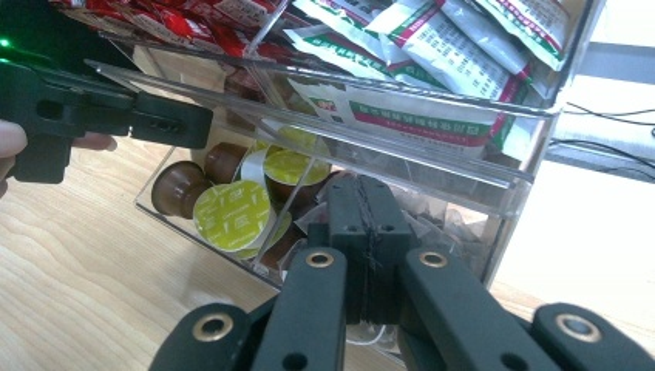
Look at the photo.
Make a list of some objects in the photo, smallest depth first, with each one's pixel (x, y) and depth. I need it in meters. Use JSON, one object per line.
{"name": "white and green packet", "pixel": [419, 28], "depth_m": 0.137}
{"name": "white and green packet", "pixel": [407, 119], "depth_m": 0.140}
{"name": "white and green packet", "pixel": [541, 25], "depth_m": 0.141}
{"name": "white and green packet", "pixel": [485, 33], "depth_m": 0.143}
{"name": "white and green packet", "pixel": [399, 64], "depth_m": 0.144}
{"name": "red snack packet", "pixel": [167, 25], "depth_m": 0.156}
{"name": "white and green packet", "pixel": [322, 98], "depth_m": 0.158}
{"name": "red snack packet", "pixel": [234, 42], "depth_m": 0.164}
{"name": "white and green packet", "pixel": [319, 40], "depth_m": 0.171}
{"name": "brown coffee capsule", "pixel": [283, 170], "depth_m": 0.265}
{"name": "brown coffee capsule", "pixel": [176, 189], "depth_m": 0.277}
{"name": "brown coffee capsule", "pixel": [223, 161], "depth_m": 0.297}

